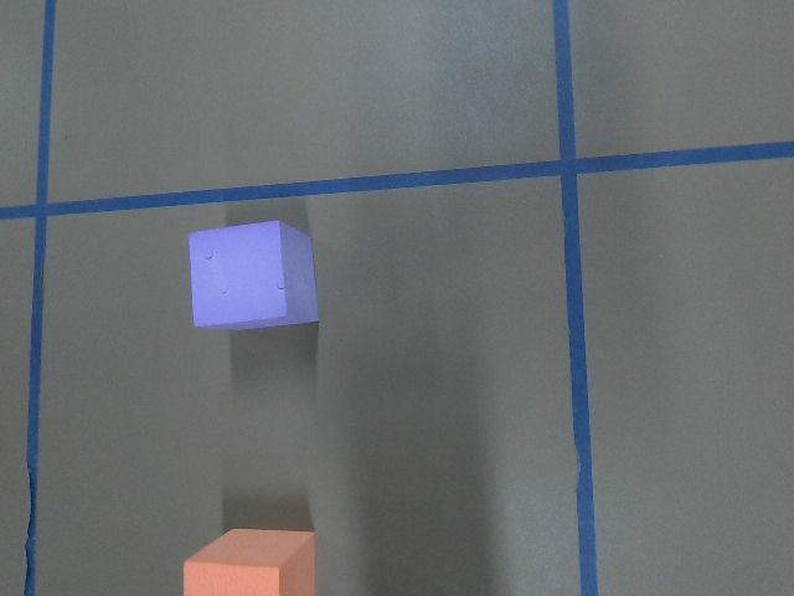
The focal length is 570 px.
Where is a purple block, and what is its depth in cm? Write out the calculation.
Position in the image: (252, 270)
Edges: (191, 281), (312, 270)
Size in the image = √((312 − 191)² + (281 − 270)²) = 121 px
True size ≈ 8.0 cm
Depth = focal length × true size ÷ size in the image = 570 × 8.0 ÷ 121 = 37.7 cm
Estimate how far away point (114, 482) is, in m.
0.422
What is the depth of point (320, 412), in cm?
39.8
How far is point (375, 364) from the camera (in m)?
0.394
